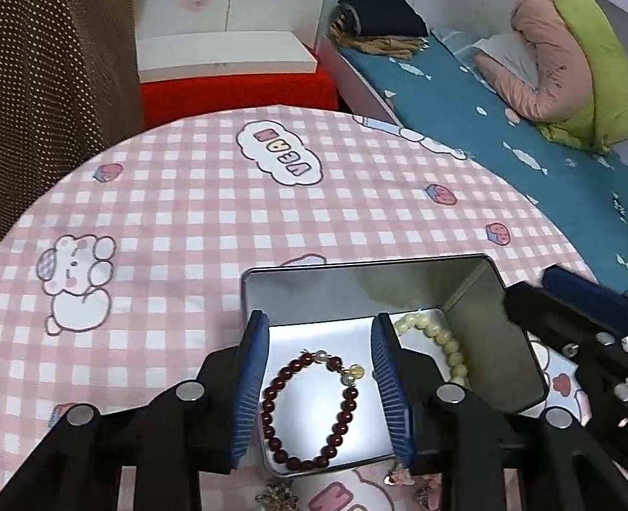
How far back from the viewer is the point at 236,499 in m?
0.161

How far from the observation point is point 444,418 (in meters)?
0.075

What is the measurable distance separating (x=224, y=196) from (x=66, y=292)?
0.142 m

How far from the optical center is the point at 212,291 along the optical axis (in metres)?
0.233

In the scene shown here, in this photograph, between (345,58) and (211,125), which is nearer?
(211,125)

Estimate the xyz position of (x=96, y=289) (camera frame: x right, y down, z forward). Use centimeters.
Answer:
(-14.3, 2.4, 21.4)

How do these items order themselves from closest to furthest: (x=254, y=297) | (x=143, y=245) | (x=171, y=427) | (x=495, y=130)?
(x=171, y=427), (x=254, y=297), (x=143, y=245), (x=495, y=130)

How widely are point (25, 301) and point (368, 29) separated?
49.98 inches

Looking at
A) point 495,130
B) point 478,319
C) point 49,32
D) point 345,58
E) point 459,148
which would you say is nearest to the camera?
point 478,319

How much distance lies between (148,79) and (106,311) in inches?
40.58

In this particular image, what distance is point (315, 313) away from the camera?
218mm

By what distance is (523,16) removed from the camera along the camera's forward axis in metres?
1.061

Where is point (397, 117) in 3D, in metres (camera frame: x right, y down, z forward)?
(0.235, -0.387, 0.978)

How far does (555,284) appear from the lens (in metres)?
0.150

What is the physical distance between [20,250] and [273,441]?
22.4 centimetres

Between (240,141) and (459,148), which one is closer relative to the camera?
(240,141)

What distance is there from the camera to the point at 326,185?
1.019 ft

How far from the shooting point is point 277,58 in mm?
1099

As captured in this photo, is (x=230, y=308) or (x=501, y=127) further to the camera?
(x=501, y=127)

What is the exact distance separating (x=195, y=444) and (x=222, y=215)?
218 mm

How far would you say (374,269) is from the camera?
0.188 meters

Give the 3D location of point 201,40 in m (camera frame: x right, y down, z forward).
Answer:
(-0.408, -0.758, 1.117)

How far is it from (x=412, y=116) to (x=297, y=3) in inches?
27.90
